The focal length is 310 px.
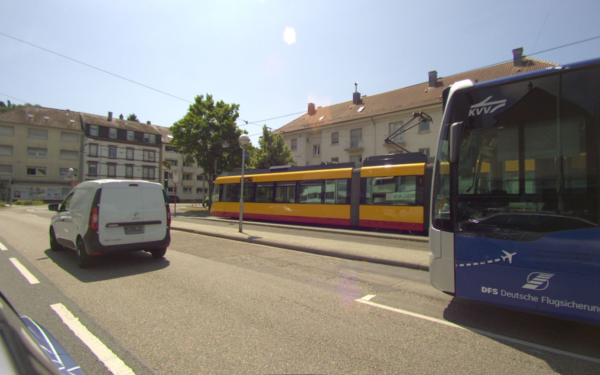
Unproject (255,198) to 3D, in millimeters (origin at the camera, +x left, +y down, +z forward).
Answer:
(2473, 732, 19349)

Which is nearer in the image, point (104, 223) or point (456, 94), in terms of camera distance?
point (456, 94)

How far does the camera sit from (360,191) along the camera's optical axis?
14636mm

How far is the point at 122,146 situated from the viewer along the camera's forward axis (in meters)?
58.7

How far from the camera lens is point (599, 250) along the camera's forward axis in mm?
2884

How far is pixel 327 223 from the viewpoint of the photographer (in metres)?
15.5

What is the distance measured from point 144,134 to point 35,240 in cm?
5687

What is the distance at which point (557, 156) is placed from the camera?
342 centimetres

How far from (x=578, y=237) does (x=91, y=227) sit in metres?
6.98

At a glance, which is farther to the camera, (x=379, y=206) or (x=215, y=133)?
(x=215, y=133)

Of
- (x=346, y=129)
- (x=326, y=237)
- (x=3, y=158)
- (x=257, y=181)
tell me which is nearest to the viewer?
(x=326, y=237)

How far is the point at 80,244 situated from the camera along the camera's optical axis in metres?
6.34

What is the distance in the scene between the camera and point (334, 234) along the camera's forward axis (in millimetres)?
13036

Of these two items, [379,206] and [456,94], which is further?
[379,206]

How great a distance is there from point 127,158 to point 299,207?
53.7 meters

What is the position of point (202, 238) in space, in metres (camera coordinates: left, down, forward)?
(3.26, 1.78, 10.92)

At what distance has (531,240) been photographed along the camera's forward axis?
325cm

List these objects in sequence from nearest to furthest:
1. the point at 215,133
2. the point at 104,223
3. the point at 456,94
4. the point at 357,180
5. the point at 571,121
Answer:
the point at 571,121, the point at 456,94, the point at 104,223, the point at 357,180, the point at 215,133

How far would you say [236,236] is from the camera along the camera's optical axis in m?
10.6

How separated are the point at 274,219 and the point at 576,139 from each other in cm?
1556

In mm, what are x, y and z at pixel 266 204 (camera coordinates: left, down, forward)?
(1735, 1065, 18538)

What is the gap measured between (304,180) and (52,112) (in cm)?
6021

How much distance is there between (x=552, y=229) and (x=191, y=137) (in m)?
29.0
